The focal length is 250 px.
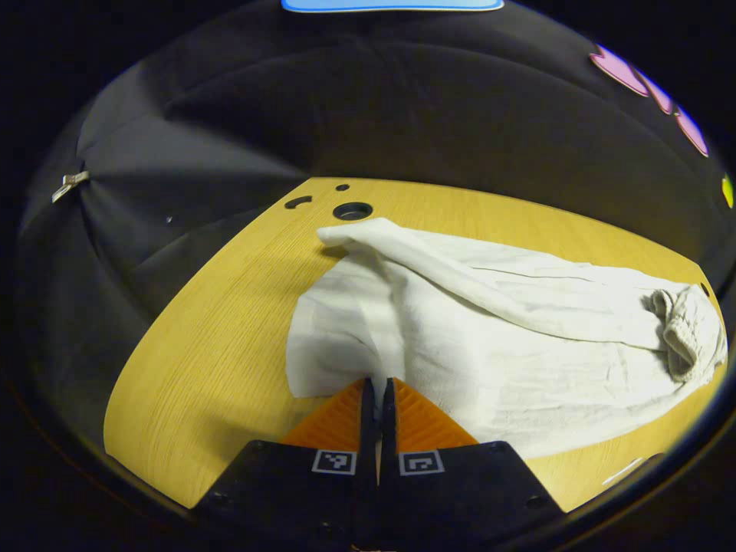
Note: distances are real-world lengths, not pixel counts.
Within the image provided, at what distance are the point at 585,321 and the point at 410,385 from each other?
174 mm

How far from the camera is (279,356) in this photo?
0.529 ft

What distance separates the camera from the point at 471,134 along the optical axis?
27.3cm

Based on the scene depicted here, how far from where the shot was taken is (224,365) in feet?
0.499

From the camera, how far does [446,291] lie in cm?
18.6

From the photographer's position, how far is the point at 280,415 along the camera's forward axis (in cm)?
12.4

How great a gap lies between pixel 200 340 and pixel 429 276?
20.4 cm

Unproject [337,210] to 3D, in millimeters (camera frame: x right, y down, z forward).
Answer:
(-44, -105, 335)

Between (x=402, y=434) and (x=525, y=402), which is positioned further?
(x=525, y=402)

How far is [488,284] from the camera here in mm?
199

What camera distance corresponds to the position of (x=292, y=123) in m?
0.316

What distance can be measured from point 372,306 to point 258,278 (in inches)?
4.86

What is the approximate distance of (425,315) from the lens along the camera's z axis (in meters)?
0.163

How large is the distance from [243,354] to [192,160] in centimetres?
45.4

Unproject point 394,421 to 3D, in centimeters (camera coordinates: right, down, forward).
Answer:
(1.1, 7.2, 8.9)

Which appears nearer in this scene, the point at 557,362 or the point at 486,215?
the point at 557,362

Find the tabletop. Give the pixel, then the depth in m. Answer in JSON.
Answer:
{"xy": [228, 337], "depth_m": 0.173}
